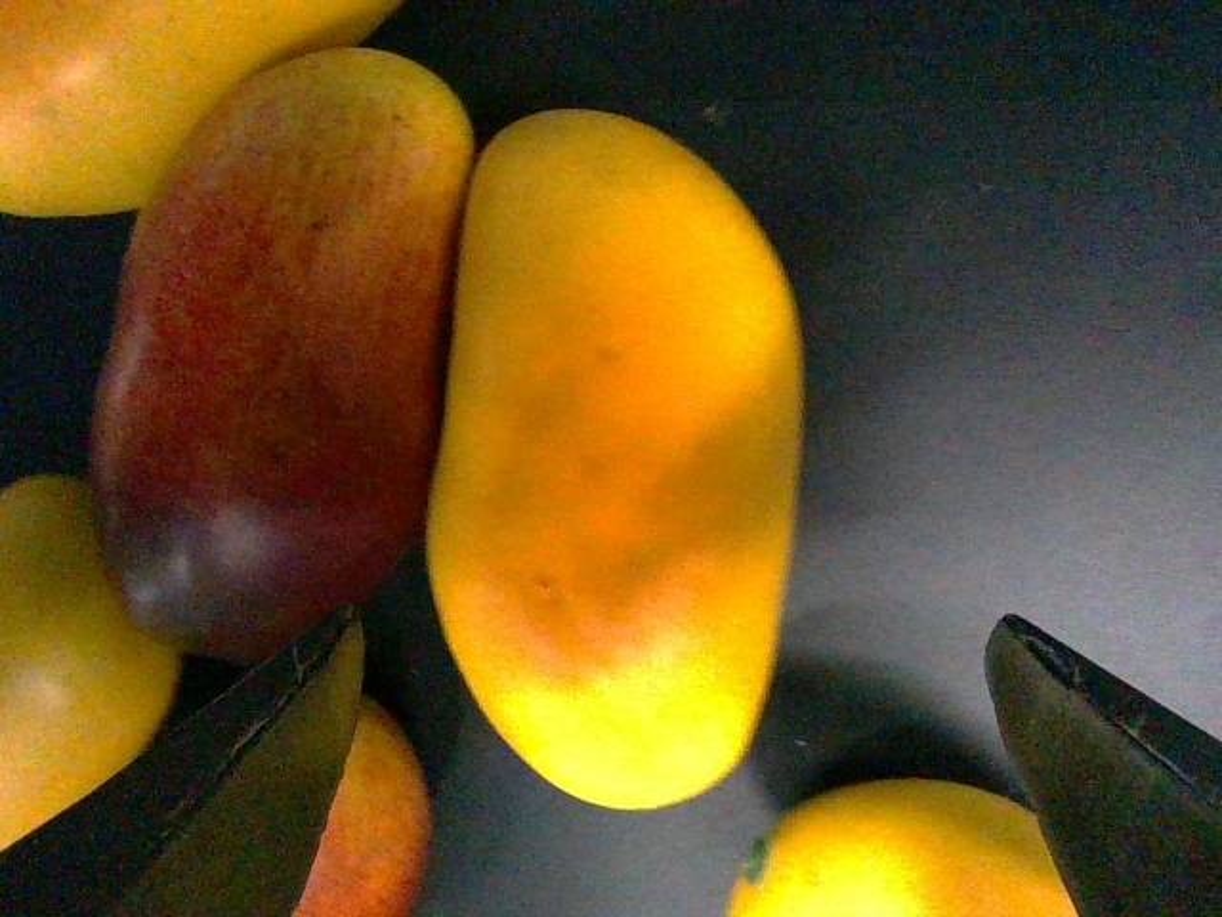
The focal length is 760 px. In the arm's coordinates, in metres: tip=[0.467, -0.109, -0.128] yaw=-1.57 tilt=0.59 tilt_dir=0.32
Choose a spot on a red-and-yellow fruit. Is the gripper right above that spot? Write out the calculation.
Red-and-yellow fruit: at (277, 344)
Spot straight below the gripper: (680, 624)
Offset right in the image ≈ -0.064 m
Offset up in the image ≈ 0.041 m
Image right, in the arm's axes = (cos(yaw), sin(yaw)) = (cos(-1.57), sin(-1.57)) = (0.001, -1.000)
Image up, in the arm's axes = (-sin(yaw), cos(yaw)) = (1.000, 0.001)
Move = offset right × image right + offset up × image up = -0.064 × (0.001, -1.000) + 0.041 × (1.000, 0.001) = (0.041, 0.064) m
Target = tip + move = (0.467, -0.109) + (0.041, 0.064) = (0.508, -0.045) m
Length of the move = √(0.041² + 0.064²) = 0.076 m
Lined up (within 0.02 m)? 0.076 ≥ 0.02, so no
